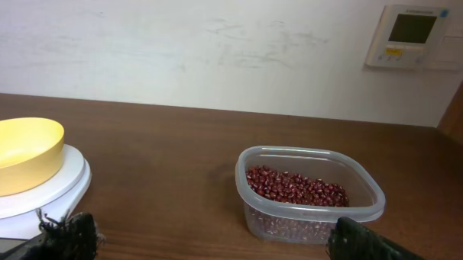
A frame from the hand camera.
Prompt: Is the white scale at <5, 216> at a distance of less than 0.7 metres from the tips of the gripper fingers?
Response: yep

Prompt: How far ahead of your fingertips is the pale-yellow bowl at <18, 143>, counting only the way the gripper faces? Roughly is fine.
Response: 9 inches

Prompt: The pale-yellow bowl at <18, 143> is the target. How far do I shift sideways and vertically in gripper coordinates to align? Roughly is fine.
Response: left 11 inches, then down 3 inches

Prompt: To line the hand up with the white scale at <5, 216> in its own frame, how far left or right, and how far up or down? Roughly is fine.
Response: left 9 inches, then down 5 inches

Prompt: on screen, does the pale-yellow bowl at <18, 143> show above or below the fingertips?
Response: above

